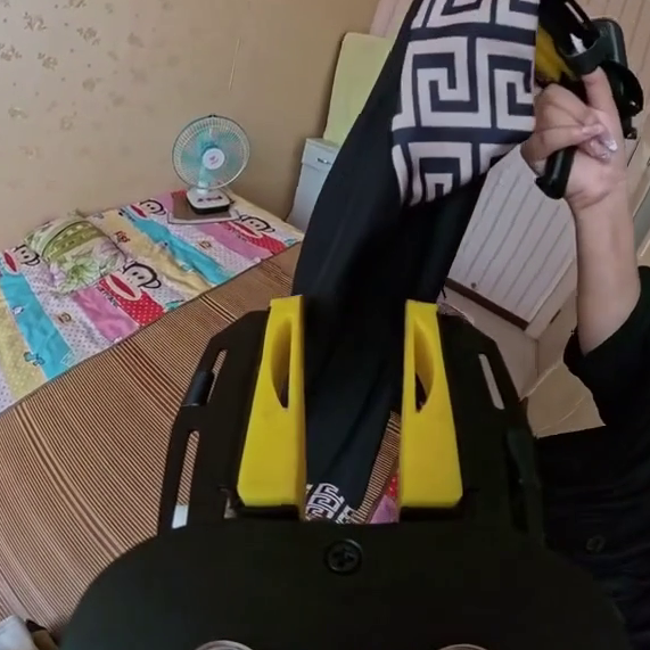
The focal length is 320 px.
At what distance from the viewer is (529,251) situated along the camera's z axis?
2.219m

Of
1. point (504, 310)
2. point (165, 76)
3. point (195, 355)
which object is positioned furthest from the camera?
point (504, 310)

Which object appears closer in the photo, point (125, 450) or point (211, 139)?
point (125, 450)

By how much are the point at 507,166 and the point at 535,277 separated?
37.74 inches

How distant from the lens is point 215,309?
1.068m

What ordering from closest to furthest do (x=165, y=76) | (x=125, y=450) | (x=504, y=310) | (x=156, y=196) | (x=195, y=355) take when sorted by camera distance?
(x=125, y=450) < (x=195, y=355) < (x=165, y=76) < (x=156, y=196) < (x=504, y=310)

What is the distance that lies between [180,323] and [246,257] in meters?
0.463

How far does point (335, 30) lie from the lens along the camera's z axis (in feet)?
5.811

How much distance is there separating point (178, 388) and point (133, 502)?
1.040ft

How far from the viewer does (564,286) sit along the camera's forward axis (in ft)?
7.191

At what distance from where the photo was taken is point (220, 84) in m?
1.445

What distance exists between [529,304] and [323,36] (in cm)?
274.9

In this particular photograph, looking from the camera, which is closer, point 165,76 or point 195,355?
point 195,355

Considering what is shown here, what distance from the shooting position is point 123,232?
1271mm

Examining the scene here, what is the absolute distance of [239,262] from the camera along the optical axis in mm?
1297

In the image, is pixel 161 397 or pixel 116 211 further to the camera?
pixel 116 211

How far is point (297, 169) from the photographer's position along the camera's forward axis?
96.81 inches

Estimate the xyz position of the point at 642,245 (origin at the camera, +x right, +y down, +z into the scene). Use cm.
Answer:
(170.2, -41.1, 114.0)

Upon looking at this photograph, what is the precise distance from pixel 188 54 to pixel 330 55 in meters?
1.276

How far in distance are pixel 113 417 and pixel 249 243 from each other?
959mm

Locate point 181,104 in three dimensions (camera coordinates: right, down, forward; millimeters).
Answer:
(-783, -1127, 1345)

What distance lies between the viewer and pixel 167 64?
1.130 metres

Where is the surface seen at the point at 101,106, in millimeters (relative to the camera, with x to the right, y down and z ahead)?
(-1019, -928, 1016)
